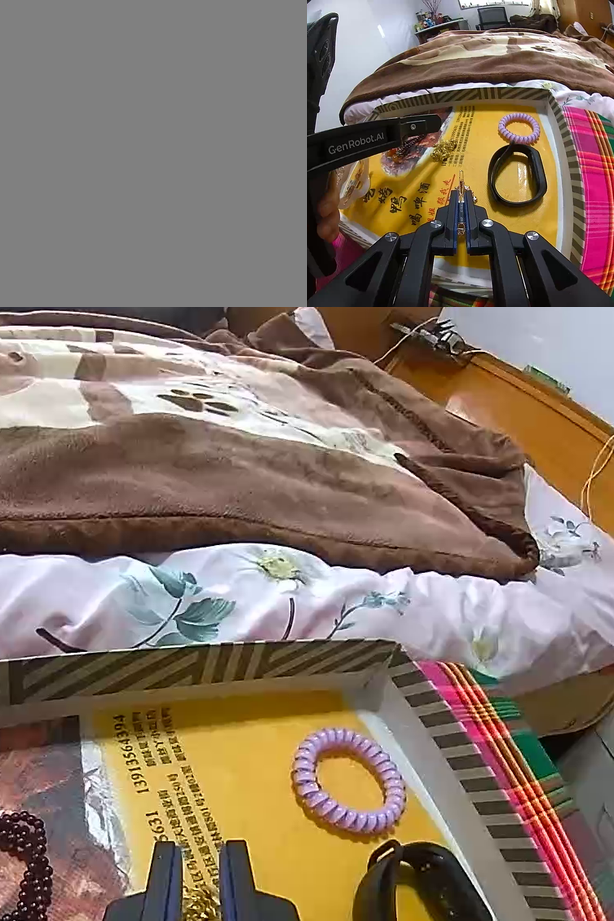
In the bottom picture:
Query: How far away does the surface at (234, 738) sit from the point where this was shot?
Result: 20.1 cm
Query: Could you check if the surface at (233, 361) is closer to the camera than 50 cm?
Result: No
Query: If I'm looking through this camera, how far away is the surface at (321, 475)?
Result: 71.7 cm
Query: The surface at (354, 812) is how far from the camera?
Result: 18.7 cm
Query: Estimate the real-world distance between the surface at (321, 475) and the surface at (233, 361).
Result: 87.2 cm
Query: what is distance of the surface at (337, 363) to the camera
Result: 152.1 cm
